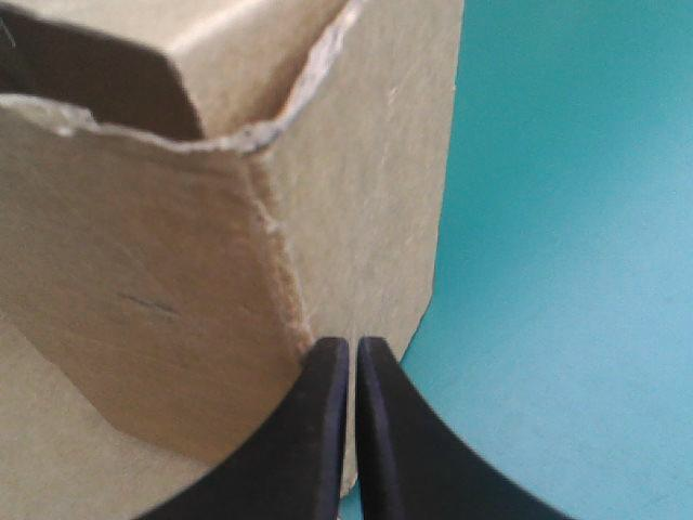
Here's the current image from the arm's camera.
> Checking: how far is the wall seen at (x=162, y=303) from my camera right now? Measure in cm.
12 cm.
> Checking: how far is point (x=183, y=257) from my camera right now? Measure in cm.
10 cm.
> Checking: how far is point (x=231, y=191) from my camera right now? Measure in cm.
8 cm.
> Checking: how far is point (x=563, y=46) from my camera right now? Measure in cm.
34 cm.
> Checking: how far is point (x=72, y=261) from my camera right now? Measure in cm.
12 cm.
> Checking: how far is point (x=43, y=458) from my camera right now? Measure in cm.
24 cm.
